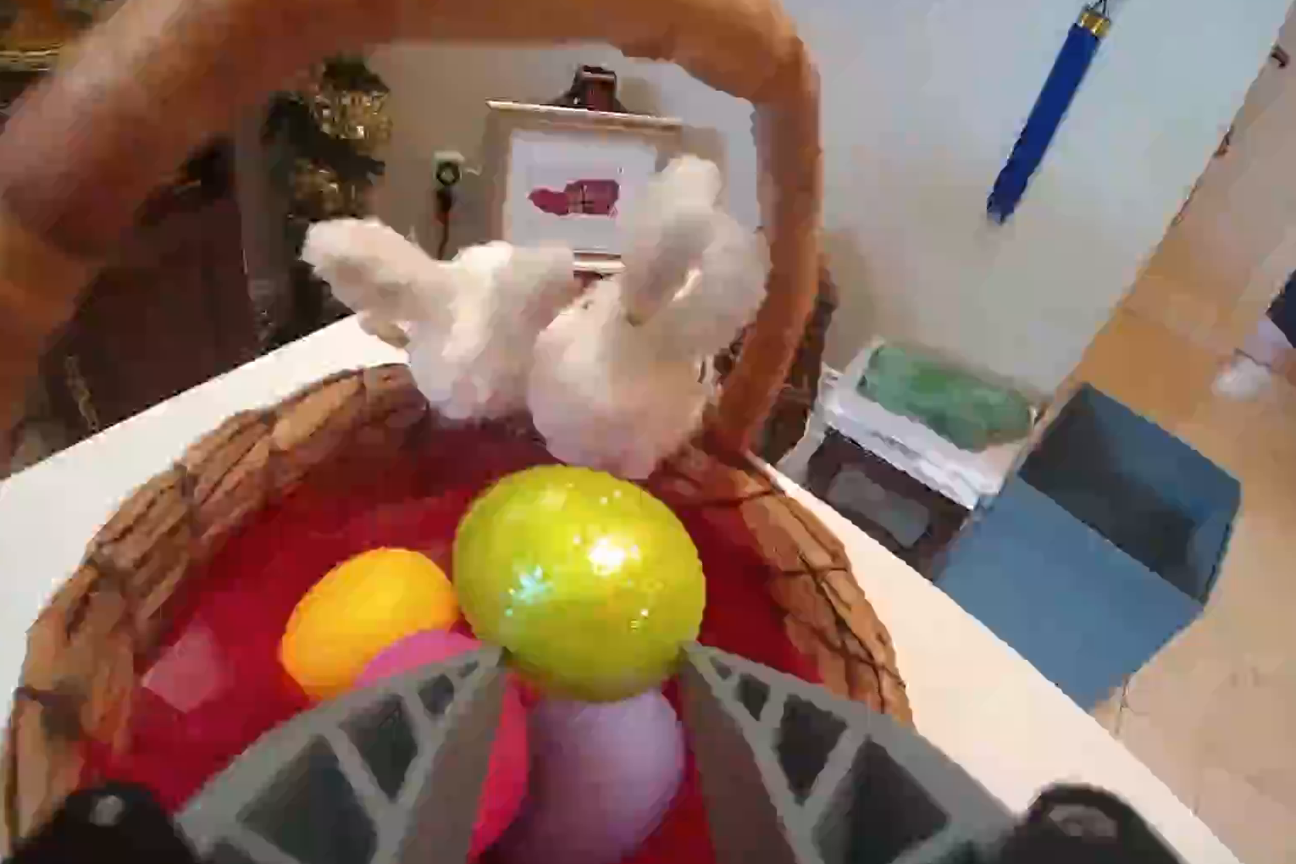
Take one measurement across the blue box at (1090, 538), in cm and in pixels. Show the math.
Real span ~ 32.4 cm
Edges: (1014, 477), (1192, 619)
Span in pixels = sqrt((1192 - 1014)**2 + (619 - 477)**2) = 228 px
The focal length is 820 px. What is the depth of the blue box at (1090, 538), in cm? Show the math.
Depth = focal length * real span / span in pixels = 820 * 32.4 / 228 = 116.5 cm
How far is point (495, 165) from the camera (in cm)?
130.5
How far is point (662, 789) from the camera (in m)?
0.178
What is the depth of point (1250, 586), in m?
1.606
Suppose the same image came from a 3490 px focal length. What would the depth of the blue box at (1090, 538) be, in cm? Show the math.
Depth = focal length * real span / span in pixels = 3490 * 32.4 / 228 = 495.9 cm
